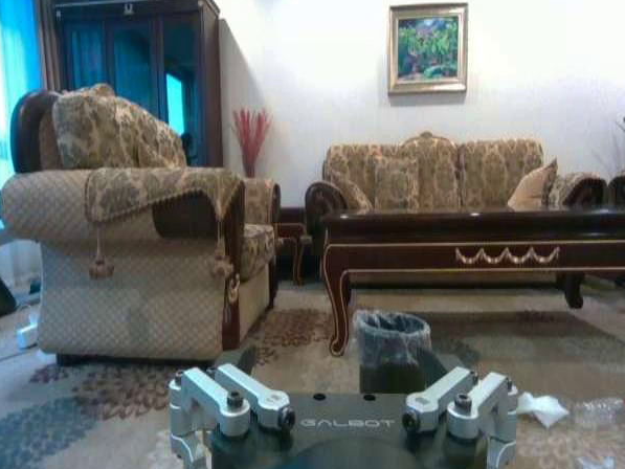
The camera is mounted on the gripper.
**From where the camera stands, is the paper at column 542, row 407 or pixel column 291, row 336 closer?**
The paper at column 542, row 407 is closest.

